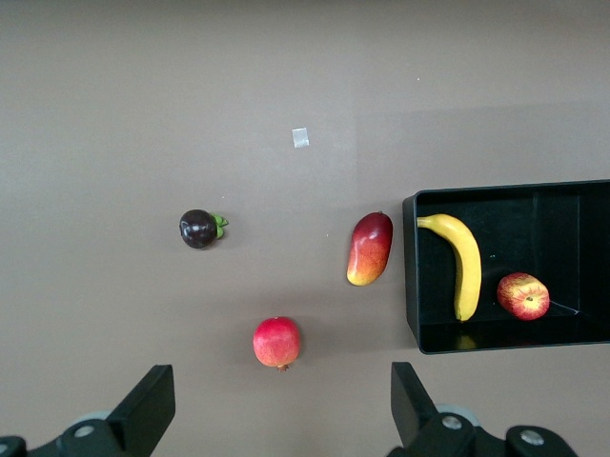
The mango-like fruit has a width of 5.9 centimetres.
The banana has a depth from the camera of 58.4 centimetres.
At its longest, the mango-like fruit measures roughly 11.7 centimetres.
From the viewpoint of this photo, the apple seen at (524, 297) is 56.8 centimetres away.
